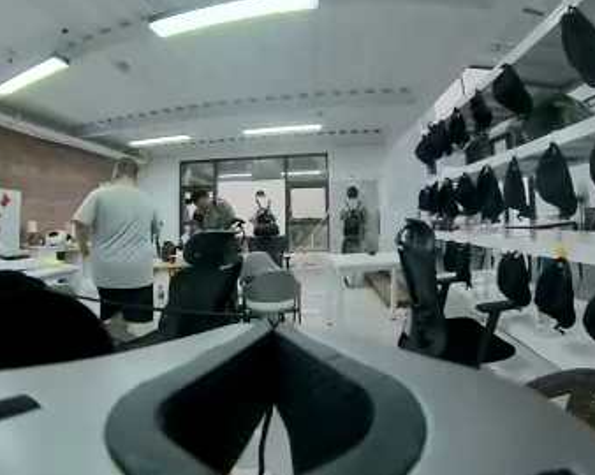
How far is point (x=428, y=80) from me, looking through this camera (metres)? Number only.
2.80
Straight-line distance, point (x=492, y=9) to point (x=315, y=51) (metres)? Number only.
1.69
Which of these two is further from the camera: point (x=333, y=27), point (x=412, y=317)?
point (x=333, y=27)
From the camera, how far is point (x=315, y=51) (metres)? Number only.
2.34
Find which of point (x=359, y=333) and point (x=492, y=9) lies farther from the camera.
point (x=359, y=333)
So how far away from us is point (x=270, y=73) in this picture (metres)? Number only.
2.73
